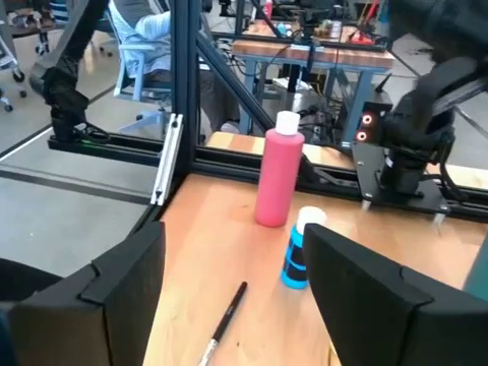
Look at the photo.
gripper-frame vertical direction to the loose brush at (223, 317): down
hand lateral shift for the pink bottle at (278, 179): right: 8.2 cm
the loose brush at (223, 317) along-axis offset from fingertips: 18.0 cm
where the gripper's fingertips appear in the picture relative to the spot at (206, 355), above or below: above
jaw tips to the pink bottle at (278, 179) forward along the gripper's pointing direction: 31.2 cm
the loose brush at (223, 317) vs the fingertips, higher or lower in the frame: lower
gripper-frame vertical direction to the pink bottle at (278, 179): down
